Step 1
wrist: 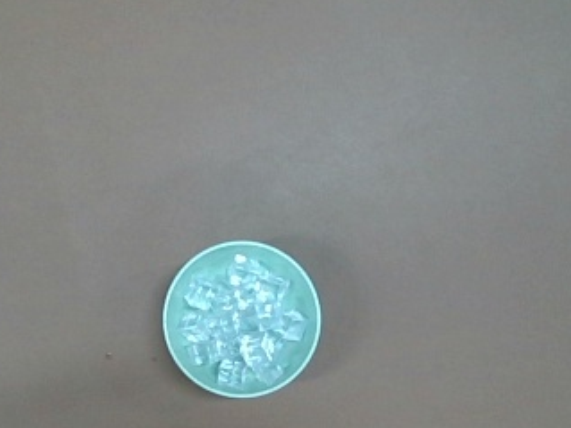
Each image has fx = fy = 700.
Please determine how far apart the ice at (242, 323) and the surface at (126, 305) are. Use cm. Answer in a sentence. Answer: The Euclidean distance from the ice at (242, 323) to the surface at (126, 305) measures 11 centimetres.
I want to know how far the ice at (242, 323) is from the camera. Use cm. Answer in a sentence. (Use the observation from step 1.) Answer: Along the camera's viewing axis, the ice at (242, 323) is 60 centimetres out.
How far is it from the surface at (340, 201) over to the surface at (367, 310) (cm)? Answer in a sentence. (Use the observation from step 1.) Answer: Going straight from the surface at (340, 201) to the surface at (367, 310) covers 10 centimetres.
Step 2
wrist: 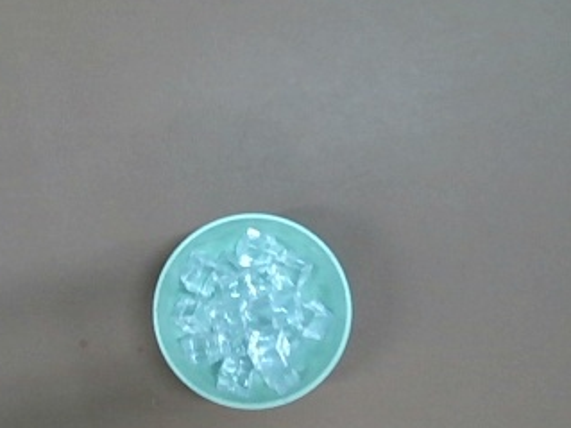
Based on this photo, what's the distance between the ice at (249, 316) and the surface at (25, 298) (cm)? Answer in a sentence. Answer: Taking depth into account, the ice at (249, 316) and the surface at (25, 298) are 17 centimetres apart.
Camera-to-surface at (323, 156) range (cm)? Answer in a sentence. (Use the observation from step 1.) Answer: Along the camera's viewing axis, the surface at (323, 156) is 64 centimetres out.
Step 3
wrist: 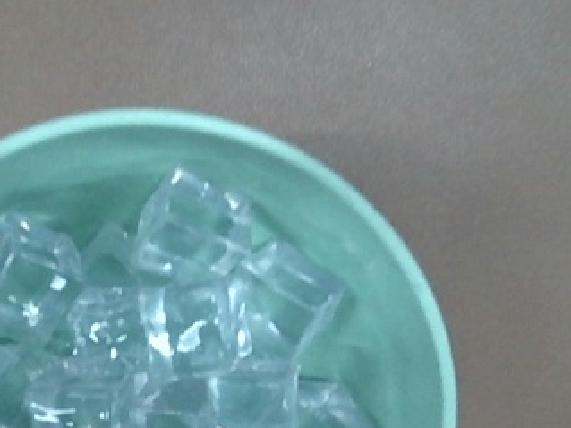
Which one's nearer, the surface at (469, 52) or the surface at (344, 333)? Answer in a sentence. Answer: From the camera's viewpoint, the closer of the surface at (469, 52) and the surface at (344, 333) is the surface at (344, 333).
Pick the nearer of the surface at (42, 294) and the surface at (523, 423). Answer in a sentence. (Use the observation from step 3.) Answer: From the camera's viewpoint, the closer of the surface at (42, 294) and the surface at (523, 423) is the surface at (42, 294).
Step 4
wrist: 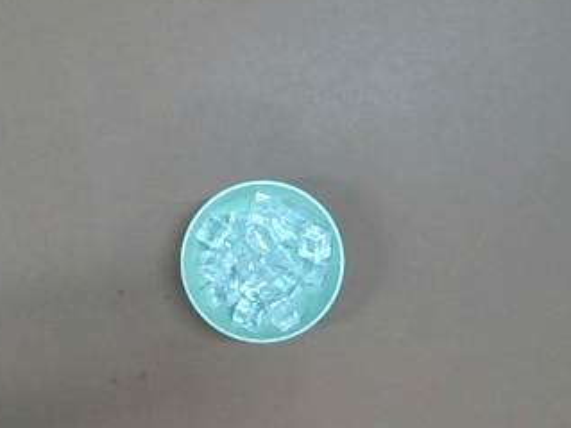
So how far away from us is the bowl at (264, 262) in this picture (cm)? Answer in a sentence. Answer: The camera sees the bowl at (264, 262) at a depth of 59 centimetres.
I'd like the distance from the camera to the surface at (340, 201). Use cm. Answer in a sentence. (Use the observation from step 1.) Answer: In camera coordinates, the surface at (340, 201) has a depth of 64 centimetres.
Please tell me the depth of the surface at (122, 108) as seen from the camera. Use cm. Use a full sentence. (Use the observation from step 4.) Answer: The distance from the camera to the surface at (122, 108) comes out to 60 centimetres.
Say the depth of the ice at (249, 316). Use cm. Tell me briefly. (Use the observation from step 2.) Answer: The ice at (249, 316) sits 48 centimetres from the camera.
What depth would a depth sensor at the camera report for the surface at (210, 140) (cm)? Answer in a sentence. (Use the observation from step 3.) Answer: The camera is separated from the surface at (210, 140) by 14 centimetres.
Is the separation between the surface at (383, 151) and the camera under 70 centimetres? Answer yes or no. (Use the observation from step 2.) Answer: yes
